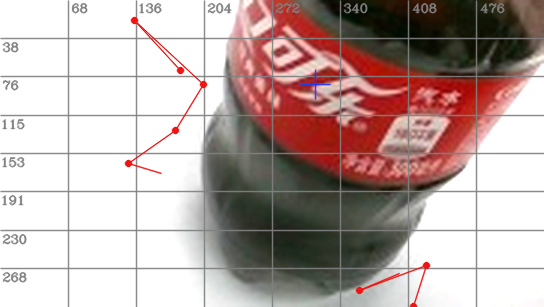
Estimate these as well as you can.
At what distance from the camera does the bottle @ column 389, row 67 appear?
0.110 m

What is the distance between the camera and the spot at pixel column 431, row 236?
0.206 m

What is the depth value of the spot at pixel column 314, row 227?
0.154 m

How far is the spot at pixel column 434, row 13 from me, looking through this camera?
0.107 m

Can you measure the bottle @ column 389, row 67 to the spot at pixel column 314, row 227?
0.055 m

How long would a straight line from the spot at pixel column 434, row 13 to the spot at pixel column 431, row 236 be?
0.113 m

